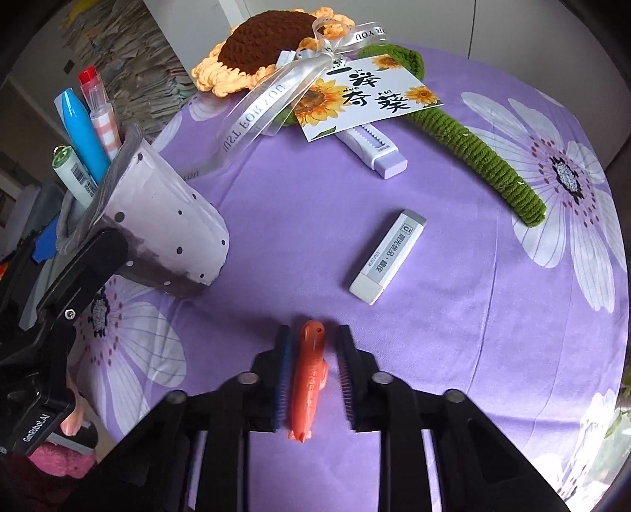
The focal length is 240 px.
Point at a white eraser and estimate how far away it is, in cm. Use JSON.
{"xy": [389, 256], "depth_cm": 12.8}
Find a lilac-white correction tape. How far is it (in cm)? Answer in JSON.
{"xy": [373, 148], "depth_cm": 14.8}
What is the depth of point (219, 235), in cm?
14.6
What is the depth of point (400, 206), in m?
0.15
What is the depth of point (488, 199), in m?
0.14
